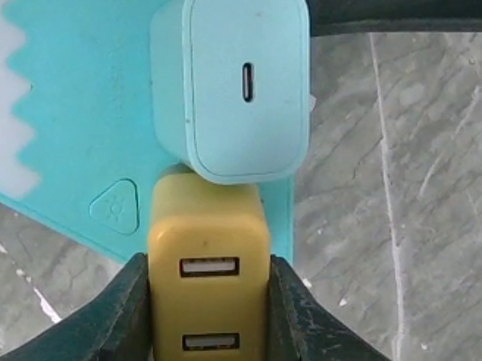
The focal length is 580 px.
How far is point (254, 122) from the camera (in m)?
0.120
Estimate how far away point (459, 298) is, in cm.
23.5
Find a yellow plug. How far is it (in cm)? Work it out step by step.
Location: (207, 235)
Opposite edges: (149, 278), (268, 278)
Size in the image = 268 - 149 = 119 px
Real size ≈ 2.5 cm
Distance from the camera = focal length · real size / size in the image = 580 · 2.5 / 119 = 12.2 cm
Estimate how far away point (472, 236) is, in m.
0.228
